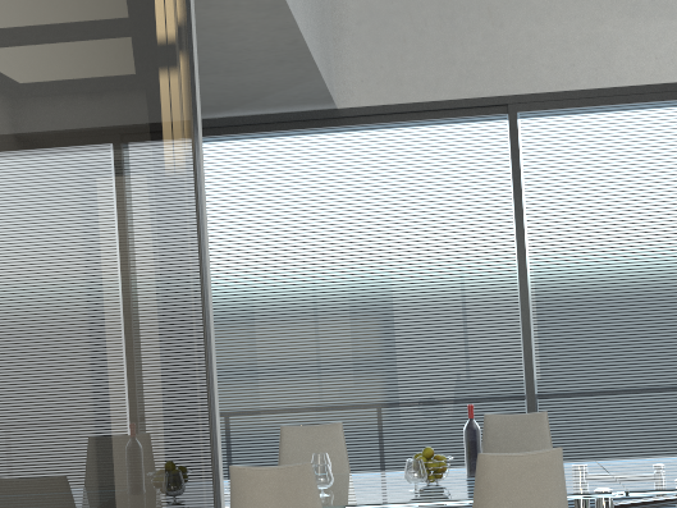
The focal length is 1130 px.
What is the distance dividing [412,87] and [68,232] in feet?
15.4

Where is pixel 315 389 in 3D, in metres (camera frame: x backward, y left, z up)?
(-6.51, 0.13, -0.78)

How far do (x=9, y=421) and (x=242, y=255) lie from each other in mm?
4939

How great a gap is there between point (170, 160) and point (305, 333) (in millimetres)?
3738

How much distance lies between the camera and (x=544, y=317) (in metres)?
6.44

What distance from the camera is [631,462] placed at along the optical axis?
5.19m

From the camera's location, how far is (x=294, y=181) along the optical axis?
261 inches

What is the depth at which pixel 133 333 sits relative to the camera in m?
2.43

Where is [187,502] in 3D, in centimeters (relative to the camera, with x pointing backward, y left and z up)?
(-281, 38, -62)

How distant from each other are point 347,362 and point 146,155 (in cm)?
401

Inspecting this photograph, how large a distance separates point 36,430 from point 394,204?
15.9ft

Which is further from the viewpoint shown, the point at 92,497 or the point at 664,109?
the point at 664,109

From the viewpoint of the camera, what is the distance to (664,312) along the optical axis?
6.38 meters

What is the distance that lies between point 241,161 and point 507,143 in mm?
1541

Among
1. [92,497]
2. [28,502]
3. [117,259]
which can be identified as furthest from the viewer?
[117,259]

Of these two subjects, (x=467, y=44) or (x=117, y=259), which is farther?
(x=467, y=44)

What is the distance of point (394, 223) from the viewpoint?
654 cm

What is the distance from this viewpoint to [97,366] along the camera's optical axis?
7.07 feet

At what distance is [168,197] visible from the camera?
285 centimetres

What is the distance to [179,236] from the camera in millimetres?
2944

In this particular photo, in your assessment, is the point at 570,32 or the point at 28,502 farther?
the point at 570,32

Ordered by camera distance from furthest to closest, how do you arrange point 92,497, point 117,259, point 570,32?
point 570,32
point 117,259
point 92,497

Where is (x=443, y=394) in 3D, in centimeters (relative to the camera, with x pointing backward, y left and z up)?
(-645, -60, -81)
